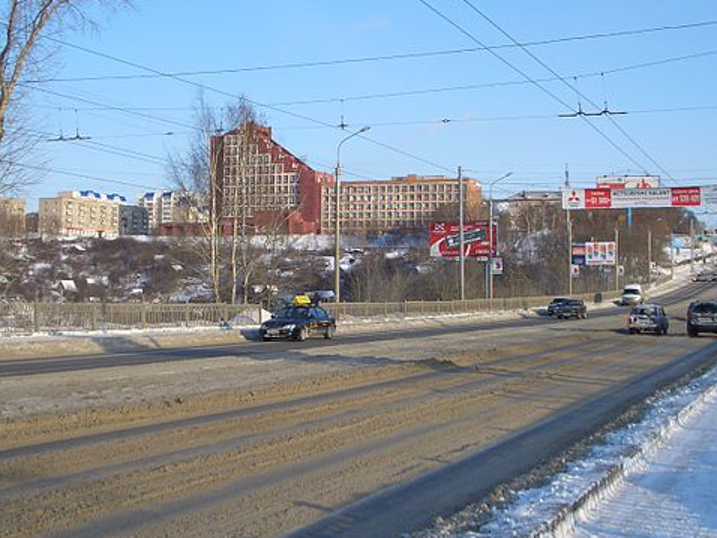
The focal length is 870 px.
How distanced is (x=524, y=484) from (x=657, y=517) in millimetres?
1735

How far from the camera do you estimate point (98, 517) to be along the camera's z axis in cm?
782

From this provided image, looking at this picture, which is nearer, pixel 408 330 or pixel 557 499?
pixel 557 499

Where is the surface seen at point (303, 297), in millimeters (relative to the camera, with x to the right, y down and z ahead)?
(-2963, 1532, 47049)

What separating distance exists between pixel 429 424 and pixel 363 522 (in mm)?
5973

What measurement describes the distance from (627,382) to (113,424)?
1277cm

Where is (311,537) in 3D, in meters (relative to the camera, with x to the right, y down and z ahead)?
(-0.40, 2.26, 7.43)

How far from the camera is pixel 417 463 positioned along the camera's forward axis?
35.3 feet

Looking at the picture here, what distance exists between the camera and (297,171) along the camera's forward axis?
6154 centimetres

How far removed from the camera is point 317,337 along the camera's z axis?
38.4 m

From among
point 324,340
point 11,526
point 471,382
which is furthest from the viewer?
point 324,340

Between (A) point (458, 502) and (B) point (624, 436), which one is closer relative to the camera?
(A) point (458, 502)

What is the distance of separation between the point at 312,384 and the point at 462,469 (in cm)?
868

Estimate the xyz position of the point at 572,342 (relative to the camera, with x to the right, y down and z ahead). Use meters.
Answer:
(8.76, 3.01, 35.92)

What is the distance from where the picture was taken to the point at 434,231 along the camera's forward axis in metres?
76.4

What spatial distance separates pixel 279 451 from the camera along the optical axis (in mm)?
11207

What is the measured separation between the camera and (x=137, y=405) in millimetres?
14685

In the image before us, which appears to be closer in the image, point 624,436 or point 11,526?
point 11,526

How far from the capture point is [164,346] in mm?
32586

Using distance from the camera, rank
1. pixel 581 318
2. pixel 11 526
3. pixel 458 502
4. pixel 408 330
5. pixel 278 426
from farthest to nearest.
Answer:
pixel 581 318 → pixel 408 330 → pixel 278 426 → pixel 458 502 → pixel 11 526

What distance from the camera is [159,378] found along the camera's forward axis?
1942cm

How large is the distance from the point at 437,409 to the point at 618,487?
6544mm

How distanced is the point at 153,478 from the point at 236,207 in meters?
43.5
